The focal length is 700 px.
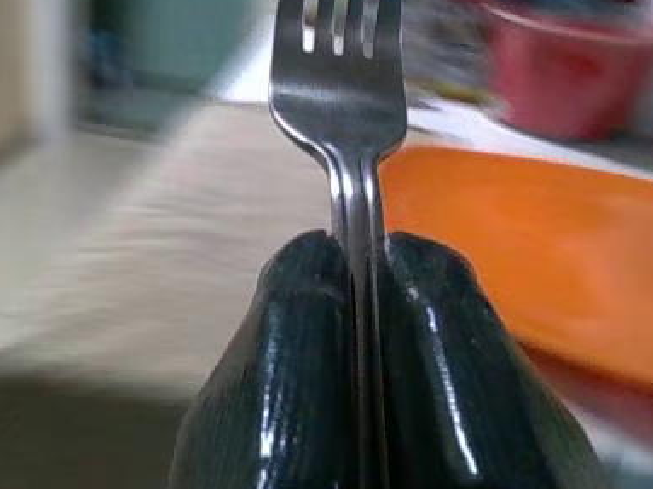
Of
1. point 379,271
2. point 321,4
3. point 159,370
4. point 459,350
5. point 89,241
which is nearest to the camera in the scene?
point 459,350

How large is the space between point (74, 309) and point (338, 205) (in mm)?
166

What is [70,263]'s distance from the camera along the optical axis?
27.3cm

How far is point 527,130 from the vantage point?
0.52m

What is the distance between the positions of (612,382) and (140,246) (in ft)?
0.62

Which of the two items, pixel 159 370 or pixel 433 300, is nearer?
pixel 433 300

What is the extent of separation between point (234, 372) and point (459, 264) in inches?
1.17

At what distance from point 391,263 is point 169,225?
24.2 centimetres

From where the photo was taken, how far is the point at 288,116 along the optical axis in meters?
0.12

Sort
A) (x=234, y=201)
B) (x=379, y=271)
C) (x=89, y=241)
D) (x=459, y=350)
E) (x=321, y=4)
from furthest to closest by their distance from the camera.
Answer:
1. (x=234, y=201)
2. (x=89, y=241)
3. (x=321, y=4)
4. (x=379, y=271)
5. (x=459, y=350)

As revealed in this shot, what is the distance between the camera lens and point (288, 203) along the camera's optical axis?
0.35m

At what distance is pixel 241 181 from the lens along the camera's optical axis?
369 millimetres

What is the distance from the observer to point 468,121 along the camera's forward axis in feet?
1.74

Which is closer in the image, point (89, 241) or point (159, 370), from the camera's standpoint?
point (159, 370)

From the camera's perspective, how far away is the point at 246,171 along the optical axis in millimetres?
382

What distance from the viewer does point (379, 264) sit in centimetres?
9.0

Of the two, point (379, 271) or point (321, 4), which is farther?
point (321, 4)

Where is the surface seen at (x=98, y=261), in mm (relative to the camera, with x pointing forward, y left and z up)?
(277, 92, -7)

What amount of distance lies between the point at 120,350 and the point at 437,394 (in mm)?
186

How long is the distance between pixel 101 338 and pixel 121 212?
98 millimetres

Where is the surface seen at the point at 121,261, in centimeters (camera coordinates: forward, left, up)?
(28.0, 8.3, -0.7)

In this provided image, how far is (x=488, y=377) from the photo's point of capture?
0.211 feet

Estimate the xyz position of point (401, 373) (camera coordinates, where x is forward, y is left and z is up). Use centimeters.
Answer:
(7.0, -0.7, -1.3)
